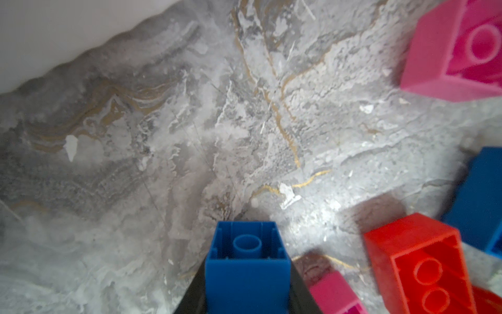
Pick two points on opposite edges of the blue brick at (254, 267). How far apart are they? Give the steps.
Real size ≈ 3.2 cm
Edge pixels: (205, 267), (290, 267)
Size in the image = 290 − 205 = 85 px
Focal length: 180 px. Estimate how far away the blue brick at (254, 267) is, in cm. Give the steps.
Depth = focal length × real size / size in the image = 180 × 3.2 / 85 = 6.8 cm
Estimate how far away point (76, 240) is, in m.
0.099
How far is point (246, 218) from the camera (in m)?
0.100
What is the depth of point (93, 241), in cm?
10.0
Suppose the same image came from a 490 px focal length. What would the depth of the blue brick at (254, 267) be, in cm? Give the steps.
Depth = focal length × real size / size in the image = 490 × 3.2 / 85 = 18.4 cm
